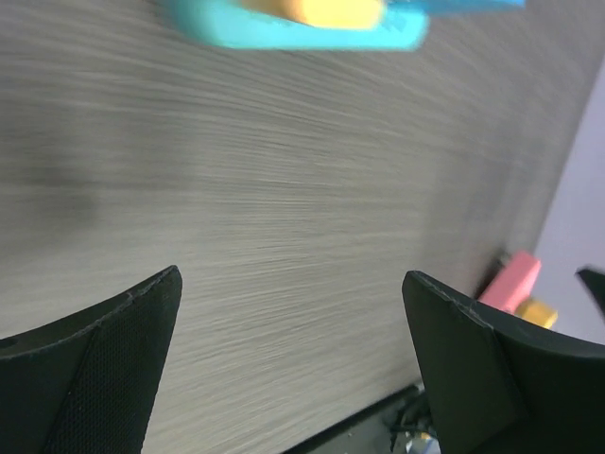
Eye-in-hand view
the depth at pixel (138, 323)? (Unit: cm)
Roughly 10.9 centimetres.
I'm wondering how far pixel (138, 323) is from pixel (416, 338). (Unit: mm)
roughly 93 millimetres
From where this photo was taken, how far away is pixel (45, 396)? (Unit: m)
The depth is 0.068 metres.
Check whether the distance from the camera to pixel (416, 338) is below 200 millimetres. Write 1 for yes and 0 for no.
1
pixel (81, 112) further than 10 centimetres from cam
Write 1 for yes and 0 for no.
1
